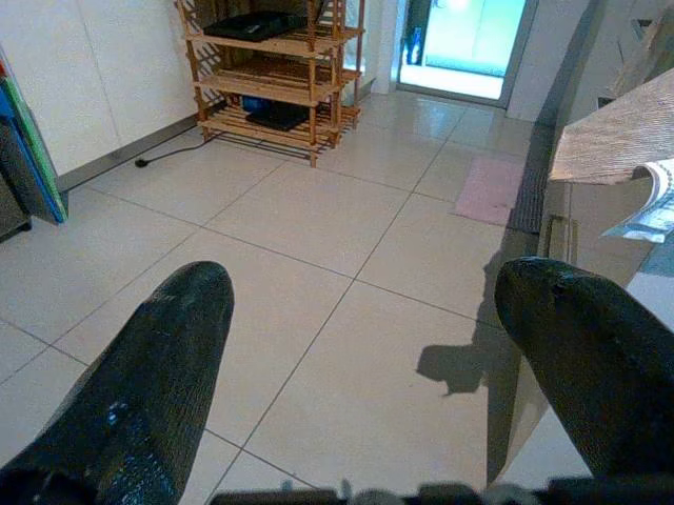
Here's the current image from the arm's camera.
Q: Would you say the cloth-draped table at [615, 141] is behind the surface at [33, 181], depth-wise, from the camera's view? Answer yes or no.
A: no
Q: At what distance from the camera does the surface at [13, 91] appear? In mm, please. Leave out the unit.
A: 1146
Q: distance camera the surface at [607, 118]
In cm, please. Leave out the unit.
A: 33.0
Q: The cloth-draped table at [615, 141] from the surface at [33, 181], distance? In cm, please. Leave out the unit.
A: 151.1
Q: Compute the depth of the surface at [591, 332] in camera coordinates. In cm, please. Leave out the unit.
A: 7.2
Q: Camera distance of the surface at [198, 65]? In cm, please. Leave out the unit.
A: 175.3
